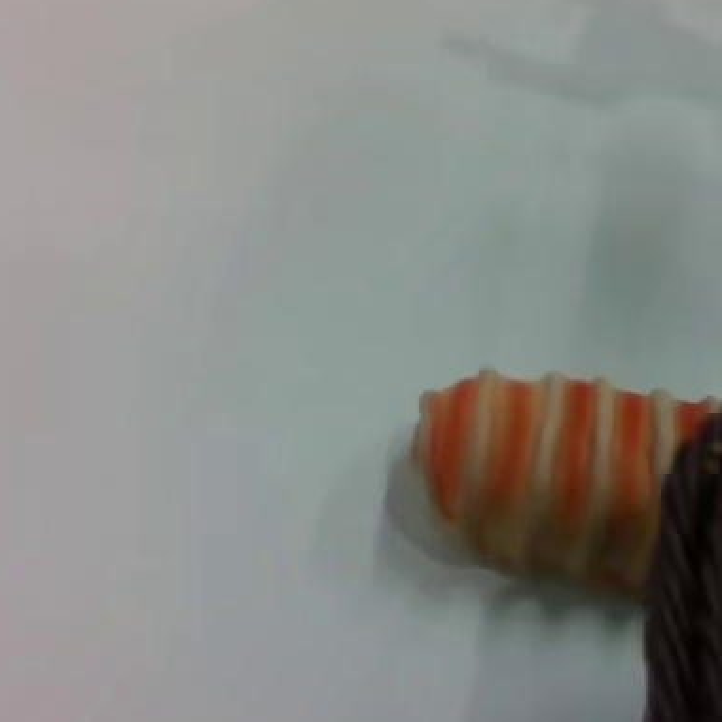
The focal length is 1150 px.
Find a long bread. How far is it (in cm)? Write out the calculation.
Pixel: (546, 474)
Endpoints: (541, 576), (574, 380)
Size in the image = sqrt((574 - 541)**2 + (576 - 380)**2) = 199 px
Physical size ~ 6.4 cm
Depth = focal length * physical size / size in the image = 1150 * 6.4 / 199 = 37.0 cm
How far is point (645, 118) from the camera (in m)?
0.516
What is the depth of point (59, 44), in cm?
50.2
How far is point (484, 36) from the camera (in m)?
0.537
